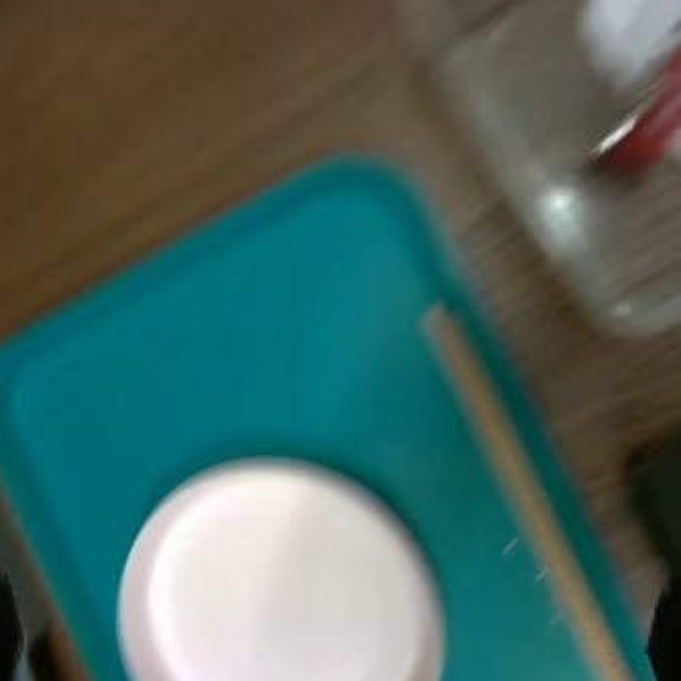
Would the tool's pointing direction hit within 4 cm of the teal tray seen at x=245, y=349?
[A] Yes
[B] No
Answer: B
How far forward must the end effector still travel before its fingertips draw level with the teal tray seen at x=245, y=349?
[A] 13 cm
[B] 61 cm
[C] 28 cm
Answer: C
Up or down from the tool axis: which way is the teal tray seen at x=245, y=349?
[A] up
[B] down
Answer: B
